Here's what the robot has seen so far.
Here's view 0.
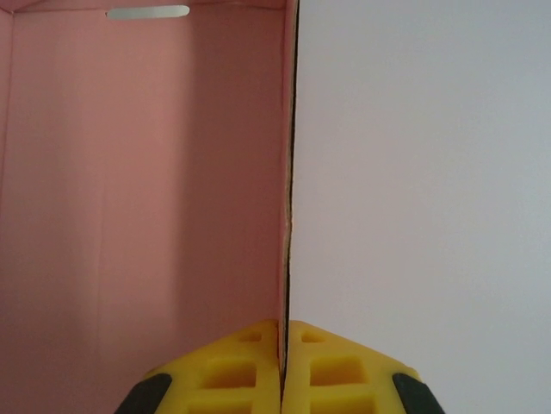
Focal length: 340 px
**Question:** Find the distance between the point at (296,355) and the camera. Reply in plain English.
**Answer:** Looking through the camera, the point at (296,355) is about 0.070m away.

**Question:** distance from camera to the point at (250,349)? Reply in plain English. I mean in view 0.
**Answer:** From the lens, the point at (250,349) is about 0.073m away.

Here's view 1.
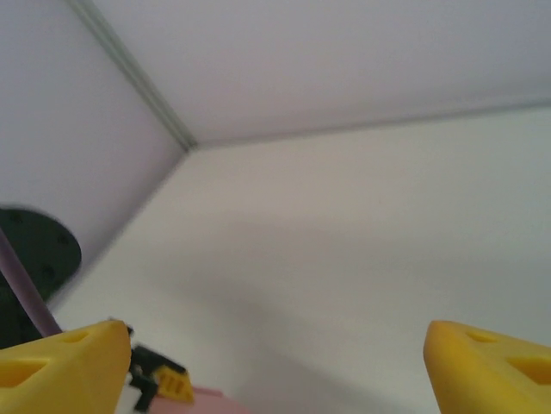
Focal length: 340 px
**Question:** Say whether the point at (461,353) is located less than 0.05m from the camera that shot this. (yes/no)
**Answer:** no

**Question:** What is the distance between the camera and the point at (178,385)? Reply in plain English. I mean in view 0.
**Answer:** The point at (178,385) lies at roughly 0.060m from the camera.

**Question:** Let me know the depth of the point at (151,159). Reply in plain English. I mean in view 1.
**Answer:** Along the camera's viewing axis, the point at (151,159) is 0.920m out.

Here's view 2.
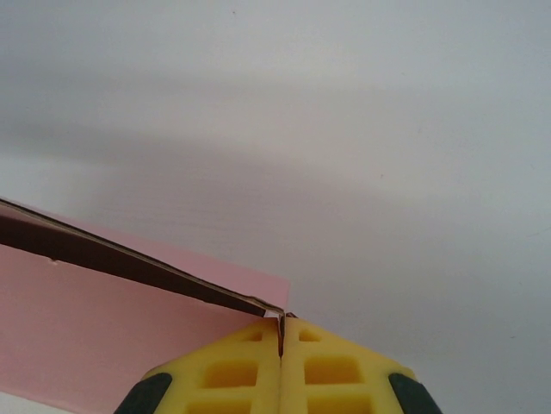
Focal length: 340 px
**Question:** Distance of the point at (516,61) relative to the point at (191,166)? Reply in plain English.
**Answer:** Straight-line distance, the point at (191,166) to the point at (516,61): 0.293m.

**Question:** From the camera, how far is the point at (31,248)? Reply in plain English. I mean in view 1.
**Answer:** Along the camera's viewing axis, the point at (31,248) is 0.194m out.

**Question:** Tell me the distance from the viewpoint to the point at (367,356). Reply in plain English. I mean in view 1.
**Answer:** Measured from the camera, the point at (367,356) is 0.334m away.

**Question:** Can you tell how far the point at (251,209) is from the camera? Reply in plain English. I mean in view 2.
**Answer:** The depth at the point at (251,209) is 0.228m.

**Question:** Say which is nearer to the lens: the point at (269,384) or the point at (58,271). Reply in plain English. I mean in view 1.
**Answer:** The point at (269,384) and the point at (58,271) differ in depth, and the closer of them is the point at (58,271).

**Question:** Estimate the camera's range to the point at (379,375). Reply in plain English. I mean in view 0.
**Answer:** The estimated depth of the point at (379,375) from the camera is 0.064m.

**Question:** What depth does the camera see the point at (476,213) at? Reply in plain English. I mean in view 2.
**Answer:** The range from the camera to the point at (476,213) is 0.232m.

